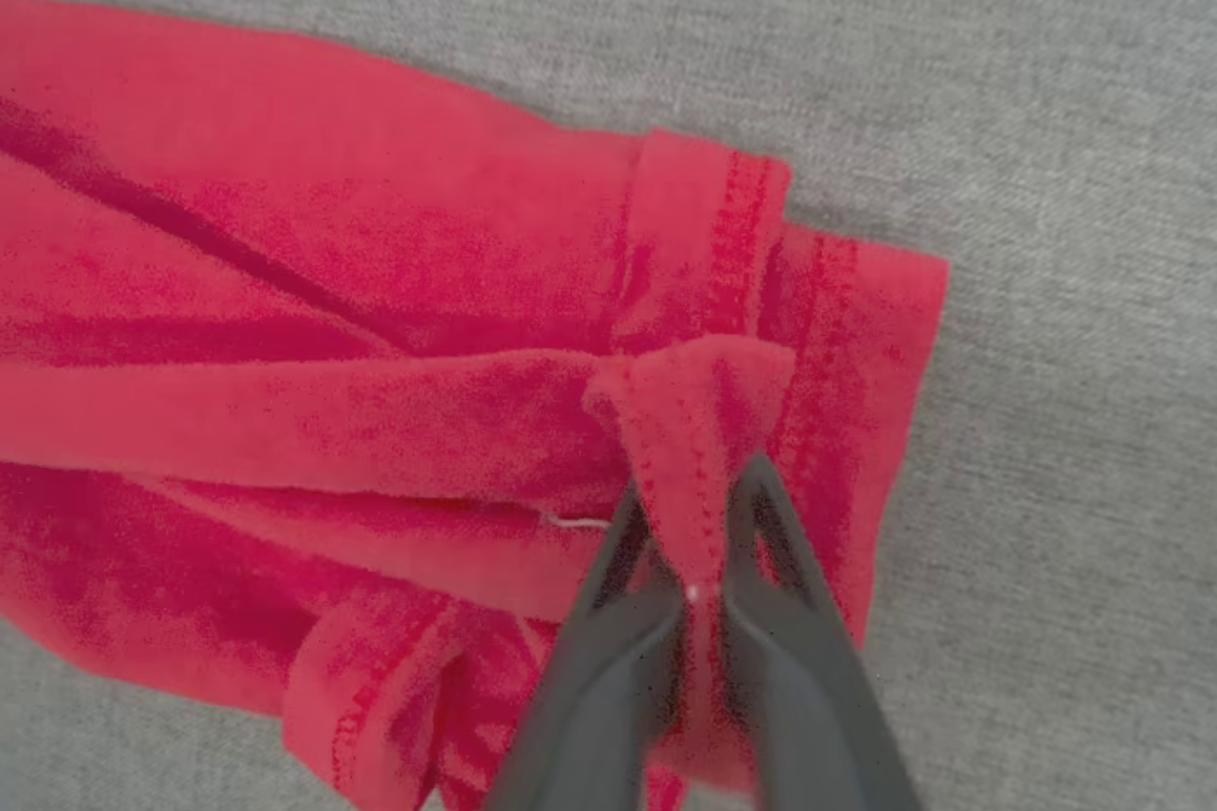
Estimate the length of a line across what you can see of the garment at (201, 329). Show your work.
Physical span ≈ 10.5 cm
Edges: (111, 677), (278, 34)
Apparent span = √((278 − 111)² + (677 − 34)²) = 664 px
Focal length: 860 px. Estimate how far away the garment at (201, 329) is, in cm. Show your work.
Depth = focal length × physical span / apparent span = 860 × 10.5 / 664 = 13.6 cm
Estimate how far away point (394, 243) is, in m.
0.127
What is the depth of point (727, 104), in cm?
13.5
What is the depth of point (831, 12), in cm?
13.4
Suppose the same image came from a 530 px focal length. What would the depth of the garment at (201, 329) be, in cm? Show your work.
Depth = focal length × physical span / apparent span = 530 × 10.5 / 664 = 8.4 cm
